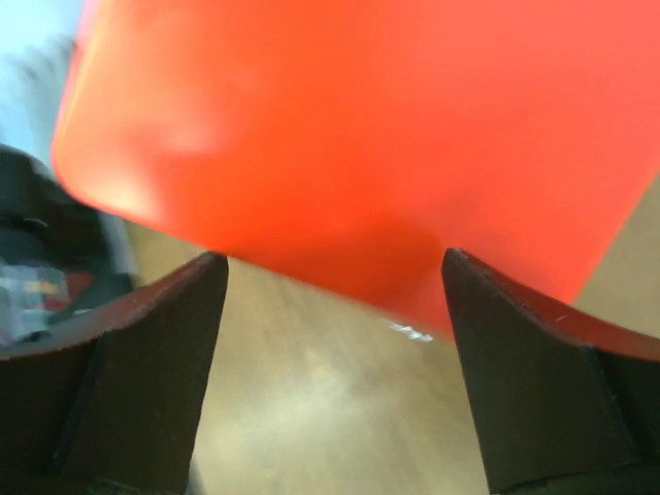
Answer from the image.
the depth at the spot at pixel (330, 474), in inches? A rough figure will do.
Its depth is about 13 in.
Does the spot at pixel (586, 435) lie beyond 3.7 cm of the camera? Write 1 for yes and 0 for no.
1
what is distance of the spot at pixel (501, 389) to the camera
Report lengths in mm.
102 mm, roughly.
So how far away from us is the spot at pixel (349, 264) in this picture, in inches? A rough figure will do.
I'd say 6 in.
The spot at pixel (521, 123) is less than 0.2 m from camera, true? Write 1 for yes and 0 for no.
1
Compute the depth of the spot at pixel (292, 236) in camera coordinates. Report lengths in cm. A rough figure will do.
The depth is 15 cm.
